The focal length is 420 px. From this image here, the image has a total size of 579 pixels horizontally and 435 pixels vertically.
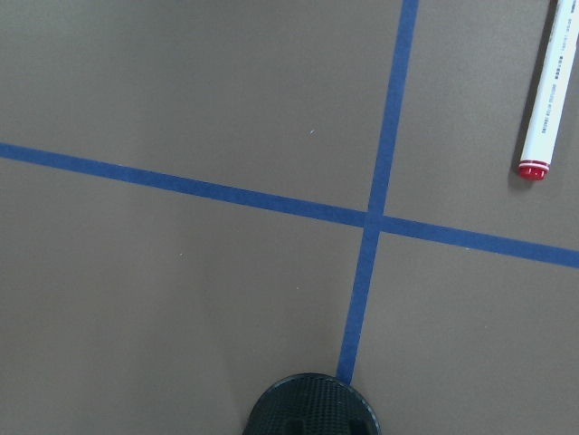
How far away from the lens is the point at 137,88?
0.951 feet

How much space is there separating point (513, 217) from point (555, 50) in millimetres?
102

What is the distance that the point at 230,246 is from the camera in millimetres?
275

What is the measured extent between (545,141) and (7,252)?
360 mm

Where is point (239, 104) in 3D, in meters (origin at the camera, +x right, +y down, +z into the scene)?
(-0.034, -0.075, 0.280)

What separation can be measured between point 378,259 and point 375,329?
43 mm

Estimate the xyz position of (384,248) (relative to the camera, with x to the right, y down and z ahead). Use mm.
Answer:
(59, 21, 263)

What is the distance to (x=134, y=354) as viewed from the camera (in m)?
0.279

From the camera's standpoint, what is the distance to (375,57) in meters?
0.271

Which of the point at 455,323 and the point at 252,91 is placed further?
the point at 252,91

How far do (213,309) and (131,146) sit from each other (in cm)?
12.5

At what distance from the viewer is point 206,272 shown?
10.87 inches

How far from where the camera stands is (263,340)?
0.269 metres

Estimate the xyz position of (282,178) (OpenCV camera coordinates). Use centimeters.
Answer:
(-0.5, -2.4, 27.3)

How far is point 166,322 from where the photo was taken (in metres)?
0.277

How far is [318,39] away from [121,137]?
0.150 m

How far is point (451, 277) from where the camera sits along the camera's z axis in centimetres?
25.7

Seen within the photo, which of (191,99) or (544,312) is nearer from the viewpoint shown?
(544,312)

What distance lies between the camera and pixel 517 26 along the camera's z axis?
261 millimetres

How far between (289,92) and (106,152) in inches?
5.24

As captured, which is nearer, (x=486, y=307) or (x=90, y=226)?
(x=486, y=307)
